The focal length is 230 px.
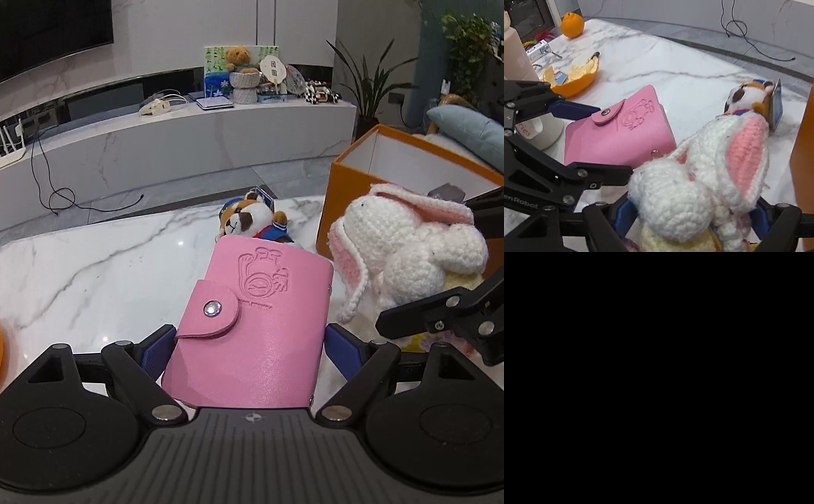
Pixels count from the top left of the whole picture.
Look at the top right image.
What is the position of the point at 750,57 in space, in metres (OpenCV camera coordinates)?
(0.471, -0.369, 1.143)

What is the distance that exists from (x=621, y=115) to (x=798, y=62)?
3.832 ft

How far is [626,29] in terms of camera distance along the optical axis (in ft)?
2.164

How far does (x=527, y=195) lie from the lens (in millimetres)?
112

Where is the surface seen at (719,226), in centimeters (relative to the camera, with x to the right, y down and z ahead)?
(2.6, 4.4, 9.5)

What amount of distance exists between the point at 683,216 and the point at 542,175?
10.0 centimetres

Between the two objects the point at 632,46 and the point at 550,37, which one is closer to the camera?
the point at 632,46

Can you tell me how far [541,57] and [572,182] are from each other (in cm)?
69.2

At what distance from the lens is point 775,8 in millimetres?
1034

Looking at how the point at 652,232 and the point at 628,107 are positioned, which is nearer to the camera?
the point at 652,232

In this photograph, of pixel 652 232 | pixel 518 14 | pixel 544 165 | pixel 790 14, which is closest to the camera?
pixel 652 232

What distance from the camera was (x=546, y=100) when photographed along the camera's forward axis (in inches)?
8.00

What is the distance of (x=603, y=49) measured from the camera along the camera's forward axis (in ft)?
1.939

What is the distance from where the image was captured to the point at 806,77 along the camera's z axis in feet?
3.128

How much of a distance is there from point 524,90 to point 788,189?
0.969ft

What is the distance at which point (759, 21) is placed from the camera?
1.153 m

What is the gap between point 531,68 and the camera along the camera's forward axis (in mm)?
312
